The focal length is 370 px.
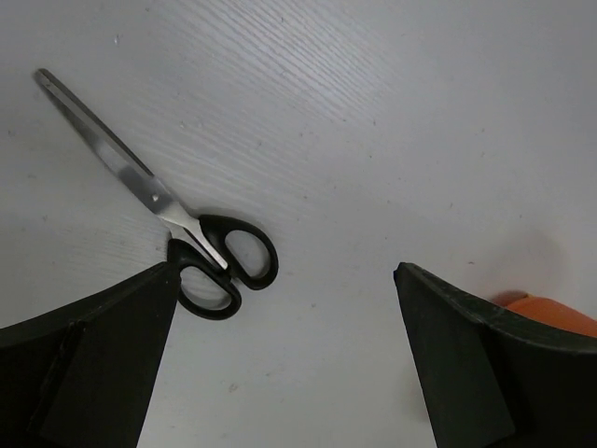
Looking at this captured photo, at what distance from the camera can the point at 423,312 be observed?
0.390ft

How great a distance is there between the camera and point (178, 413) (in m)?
0.252

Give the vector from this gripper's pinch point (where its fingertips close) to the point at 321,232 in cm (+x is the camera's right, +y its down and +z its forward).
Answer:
(1.9, -1.4, 9.2)

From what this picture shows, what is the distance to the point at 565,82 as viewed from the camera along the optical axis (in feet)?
0.912

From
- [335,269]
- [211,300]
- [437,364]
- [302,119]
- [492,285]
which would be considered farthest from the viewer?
[492,285]

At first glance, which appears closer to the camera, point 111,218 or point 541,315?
point 111,218

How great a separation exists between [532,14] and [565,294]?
0.988ft

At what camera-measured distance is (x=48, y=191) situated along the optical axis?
0.171 m

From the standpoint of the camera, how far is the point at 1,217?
168 mm

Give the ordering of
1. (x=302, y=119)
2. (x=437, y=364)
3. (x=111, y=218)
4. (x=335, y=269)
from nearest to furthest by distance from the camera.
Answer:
1. (x=437, y=364)
2. (x=111, y=218)
3. (x=302, y=119)
4. (x=335, y=269)

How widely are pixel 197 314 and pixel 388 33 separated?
200mm

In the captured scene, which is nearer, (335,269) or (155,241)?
(155,241)

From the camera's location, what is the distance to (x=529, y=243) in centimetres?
33.8

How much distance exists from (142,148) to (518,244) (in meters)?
0.320

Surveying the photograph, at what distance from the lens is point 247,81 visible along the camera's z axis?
0.188m

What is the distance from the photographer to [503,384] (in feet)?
0.238

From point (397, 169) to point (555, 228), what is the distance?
8.12 inches

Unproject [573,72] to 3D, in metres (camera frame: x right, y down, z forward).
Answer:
(0.208, -0.120, 0.277)

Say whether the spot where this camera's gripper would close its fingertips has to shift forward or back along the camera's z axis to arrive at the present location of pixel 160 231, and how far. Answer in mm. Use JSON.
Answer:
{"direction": "forward", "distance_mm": 50}

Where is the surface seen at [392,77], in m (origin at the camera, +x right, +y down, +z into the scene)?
(0.055, -0.092, 0.219)

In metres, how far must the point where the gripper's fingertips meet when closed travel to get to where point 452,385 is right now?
0.075

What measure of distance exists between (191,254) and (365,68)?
146 mm

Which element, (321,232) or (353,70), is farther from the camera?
(321,232)

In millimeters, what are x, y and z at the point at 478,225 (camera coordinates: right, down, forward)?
(146, -3, 300)

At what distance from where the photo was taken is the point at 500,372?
2.90 inches

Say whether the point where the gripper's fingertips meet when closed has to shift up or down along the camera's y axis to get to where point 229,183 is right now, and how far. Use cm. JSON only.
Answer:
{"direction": "up", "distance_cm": 4.2}

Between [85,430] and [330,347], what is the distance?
21.7cm
